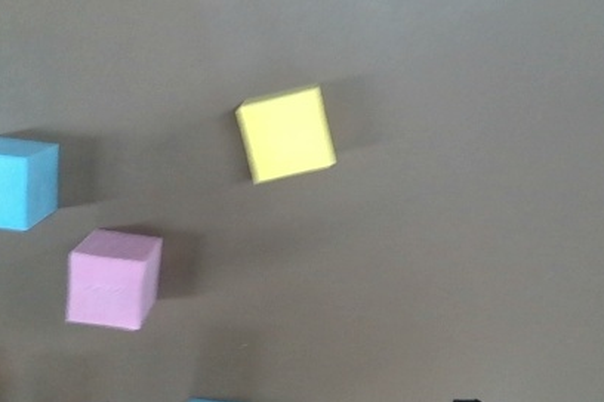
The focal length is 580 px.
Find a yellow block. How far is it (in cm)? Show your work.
Position in the image: (283, 126)
Edge pixels: (244, 143), (326, 125)
Size in the image = sqrt((326 - 244)^2 + (143 - 125)^2) = 84 px
True size ≈ 6.4 cm
Distance from the camera = focal length * true size / size in the image = 580 * 6.4 / 84 = 44.2 cm
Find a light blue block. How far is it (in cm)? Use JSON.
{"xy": [3, 178], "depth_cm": 43.8}
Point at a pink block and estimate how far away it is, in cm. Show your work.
Position in the image: (116, 266)
Edge pixels: (107, 325), (119, 232)
Size in the image = sqrt((119 - 107)^2 + (325 - 232)^2) = 94 px
True size ≈ 8.2 cm
Distance from the camera = focal length * true size / size in the image = 580 * 8.2 / 94 = 50.6 cm
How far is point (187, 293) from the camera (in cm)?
53.6
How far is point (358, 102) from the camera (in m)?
0.491
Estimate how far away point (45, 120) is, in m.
0.487
